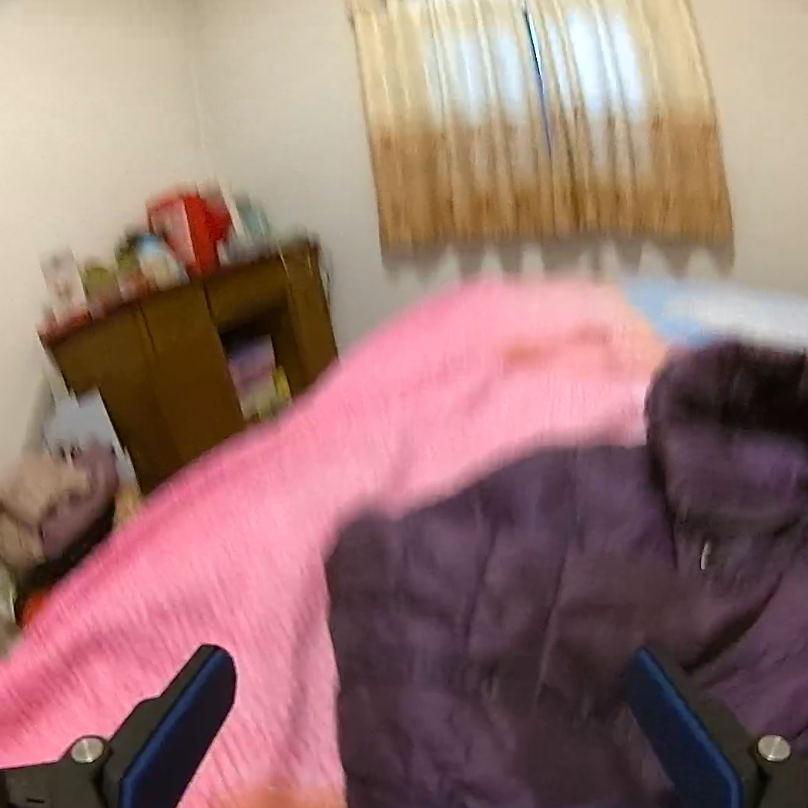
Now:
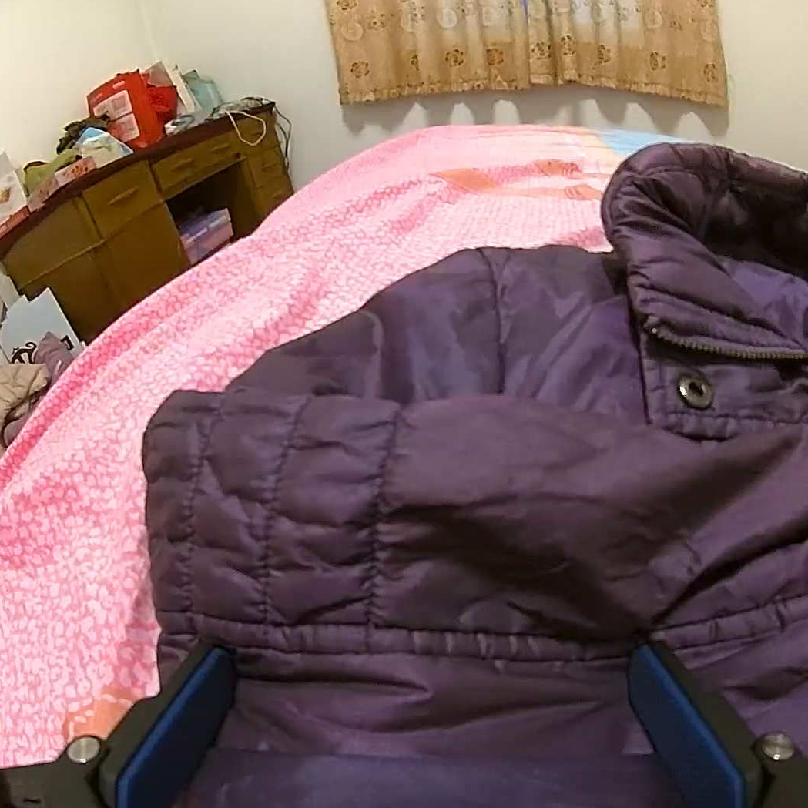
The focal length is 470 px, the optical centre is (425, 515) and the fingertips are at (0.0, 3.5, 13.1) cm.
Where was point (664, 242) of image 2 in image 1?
[690, 440]
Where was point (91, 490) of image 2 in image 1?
[222, 610]
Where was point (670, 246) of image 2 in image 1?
[694, 443]
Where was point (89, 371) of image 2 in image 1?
[192, 500]
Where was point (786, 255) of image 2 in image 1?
[783, 417]
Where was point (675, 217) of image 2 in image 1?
[697, 415]
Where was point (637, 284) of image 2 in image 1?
[671, 479]
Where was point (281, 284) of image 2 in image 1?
[378, 447]
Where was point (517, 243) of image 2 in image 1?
[570, 426]
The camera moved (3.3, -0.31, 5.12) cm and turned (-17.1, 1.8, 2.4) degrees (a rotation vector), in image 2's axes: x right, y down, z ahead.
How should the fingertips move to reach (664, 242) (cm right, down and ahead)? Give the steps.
Match in image 1: (690, 440)
Lens distortion: too large to triangulate
Estimated depth ≈ 14.9 cm
Right of the camera ≈ 9.7 cm
Down from the camera ≈ -11.1 cm
Offset = (right, down, depth) - fingertips = (9.7, -11.1, 14.9) - (0.0, 3.5, 13.1) = (9.7, -14.6, 1.8) cm
Would the fingertips close on that exact spot? no
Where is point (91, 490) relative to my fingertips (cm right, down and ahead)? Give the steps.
Match in image 1: (222, 610)
Lens distortion: too large to triangulate
Estimated depth ≈ 14.6 cm
Right of the camera ≈ -12.7 cm
Down from the camera ≈ -1.0 cm
Offset = (right, down, depth) - fingertips = (-12.7, -1.0, 14.6) - (0.0, 3.5, 13.1) = (-12.7, -4.5, 1.5) cm
Would the fingertips close on that exact spot? no
